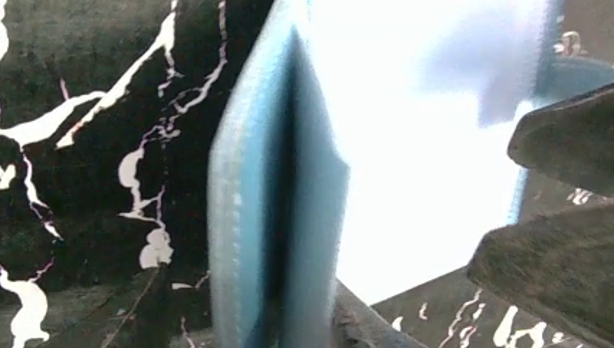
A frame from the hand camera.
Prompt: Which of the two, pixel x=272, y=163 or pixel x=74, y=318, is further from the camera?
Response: pixel x=74, y=318

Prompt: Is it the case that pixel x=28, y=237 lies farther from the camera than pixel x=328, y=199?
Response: Yes

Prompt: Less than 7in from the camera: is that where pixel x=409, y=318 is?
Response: No

